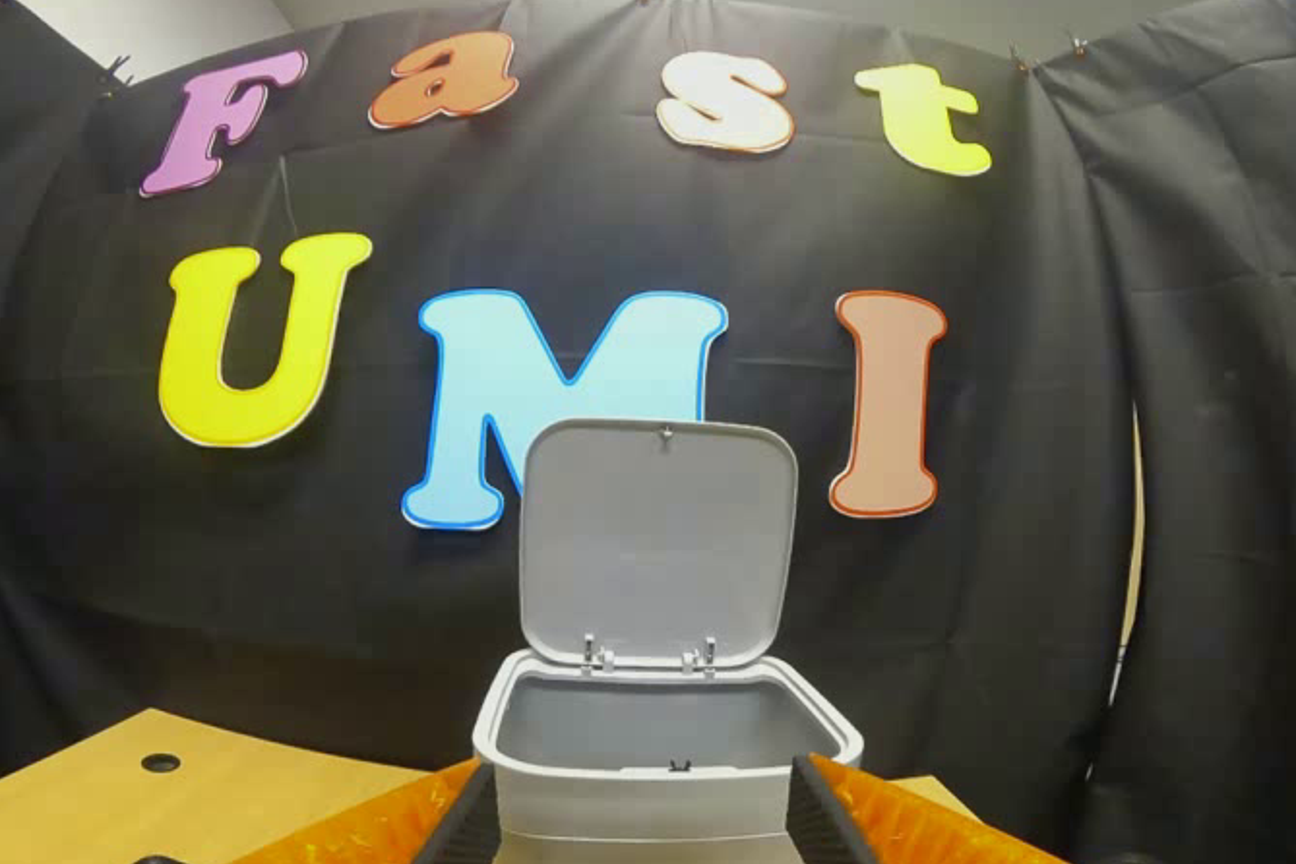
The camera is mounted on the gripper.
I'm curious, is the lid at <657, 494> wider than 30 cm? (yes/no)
No.
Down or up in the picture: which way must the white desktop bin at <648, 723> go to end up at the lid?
Up.
